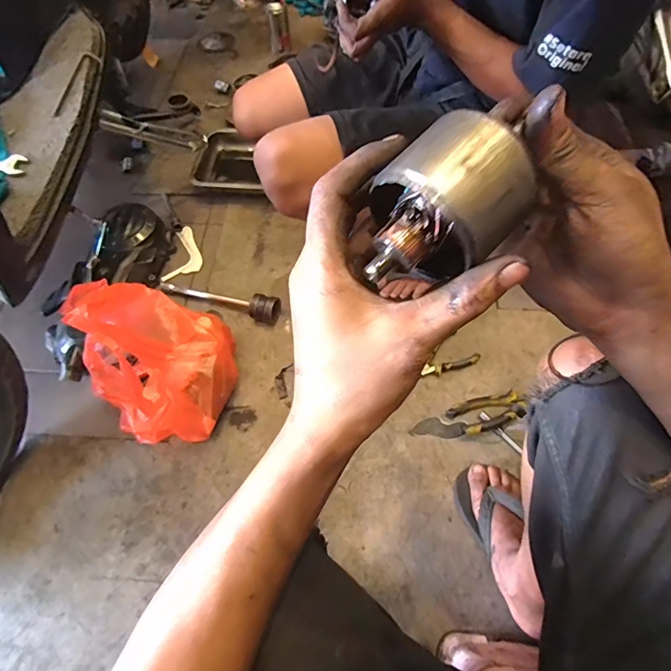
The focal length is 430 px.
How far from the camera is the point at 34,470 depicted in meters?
0.75

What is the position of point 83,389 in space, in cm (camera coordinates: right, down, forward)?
(-48.5, 10.4, 83.6)

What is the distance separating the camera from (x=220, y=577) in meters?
0.22

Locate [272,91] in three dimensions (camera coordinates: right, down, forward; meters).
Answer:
(-0.121, -0.467, 0.829)

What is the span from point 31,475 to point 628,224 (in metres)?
0.90

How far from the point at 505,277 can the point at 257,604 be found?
0.21m

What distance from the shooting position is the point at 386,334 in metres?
0.20

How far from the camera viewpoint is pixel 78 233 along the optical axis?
93.8cm

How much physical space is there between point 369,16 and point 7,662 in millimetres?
1048

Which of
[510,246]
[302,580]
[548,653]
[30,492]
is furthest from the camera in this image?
[30,492]

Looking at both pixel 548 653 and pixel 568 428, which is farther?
pixel 548 653

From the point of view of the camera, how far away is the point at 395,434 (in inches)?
30.90

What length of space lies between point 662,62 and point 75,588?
136.6cm

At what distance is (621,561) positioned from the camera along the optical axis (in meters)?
0.35

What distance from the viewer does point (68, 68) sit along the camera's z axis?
76.8 centimetres

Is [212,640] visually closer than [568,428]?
Yes

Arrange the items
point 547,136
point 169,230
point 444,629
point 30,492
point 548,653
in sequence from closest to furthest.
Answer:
point 547,136
point 548,653
point 444,629
point 30,492
point 169,230

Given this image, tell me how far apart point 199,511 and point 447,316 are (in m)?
0.68

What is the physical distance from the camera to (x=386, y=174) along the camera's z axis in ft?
0.61

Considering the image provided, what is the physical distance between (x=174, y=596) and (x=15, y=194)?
73.5 centimetres

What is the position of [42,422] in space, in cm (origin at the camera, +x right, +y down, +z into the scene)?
(-53.9, 16.0, 79.8)

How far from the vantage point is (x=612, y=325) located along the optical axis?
246mm

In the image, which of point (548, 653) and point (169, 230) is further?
point (169, 230)
